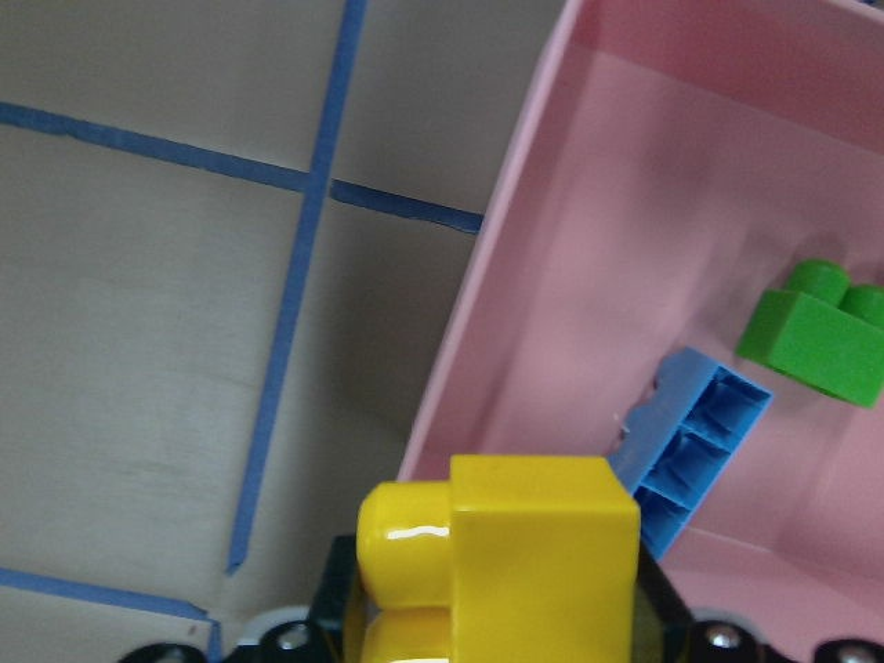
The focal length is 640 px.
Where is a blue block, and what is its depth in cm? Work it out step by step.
Pixel: (683, 435)
Edges: (628, 417), (715, 477)
Span in the image = sqrt((715 - 628)**2 + (477 - 417)**2) = 106 px
Physical span ~ 5.5 cm
Depth = focal length * physical span / span in the image = 640 * 5.5 / 106 = 33.2 cm
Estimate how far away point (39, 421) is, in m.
0.33
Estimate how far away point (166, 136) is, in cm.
31.5
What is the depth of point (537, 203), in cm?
32.7
